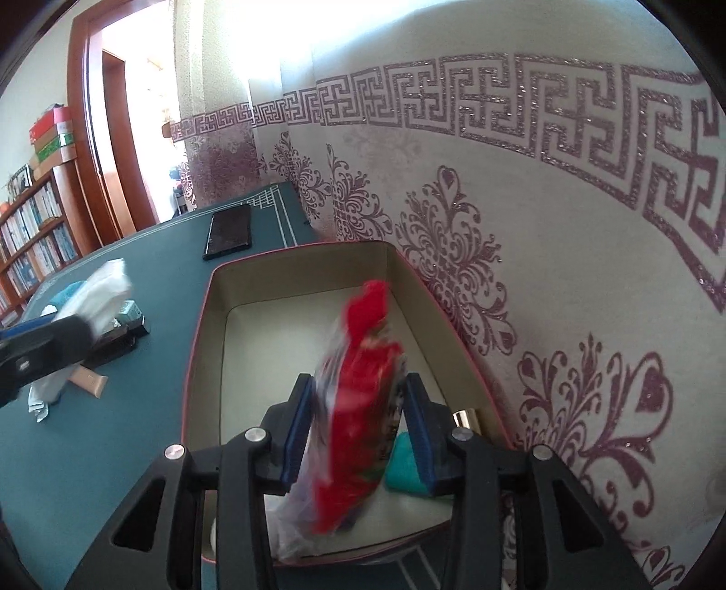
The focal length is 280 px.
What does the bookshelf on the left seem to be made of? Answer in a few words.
Brown wood
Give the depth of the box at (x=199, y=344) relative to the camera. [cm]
About 18.3 cm
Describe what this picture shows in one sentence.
A black gripper holds a red and clear plastic packet over an open beige bin on a teal-covered table, with a patterned curtain to the right and a bookshelf in the background.
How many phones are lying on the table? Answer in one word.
One
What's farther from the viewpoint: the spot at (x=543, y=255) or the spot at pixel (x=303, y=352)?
The spot at pixel (x=303, y=352)
